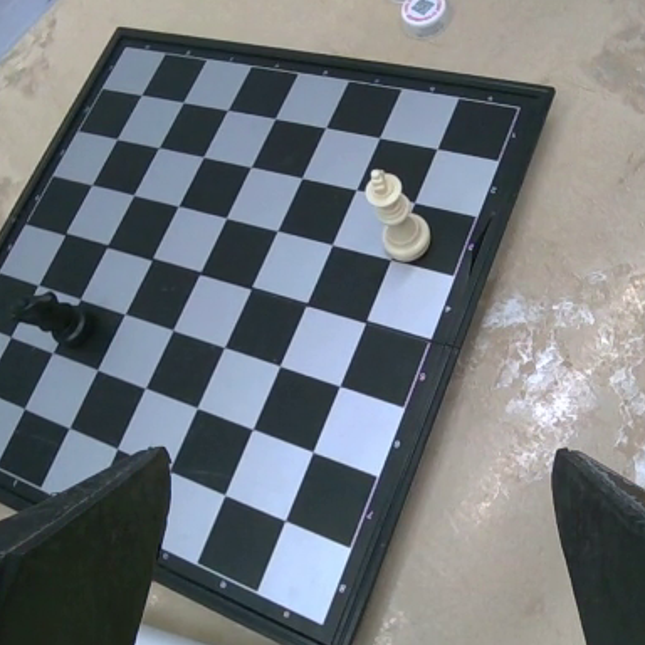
Query: Hey, if I nudge the gripper 82 cm forward, are the fingertips going to end up short of the white cap at (424, 12)?
Options: Yes | No
Result: No
Query: Suppose the gripper slides to the right. Is it moving away from the white cap at (424, 12)?
Options: Yes | No
Result: No
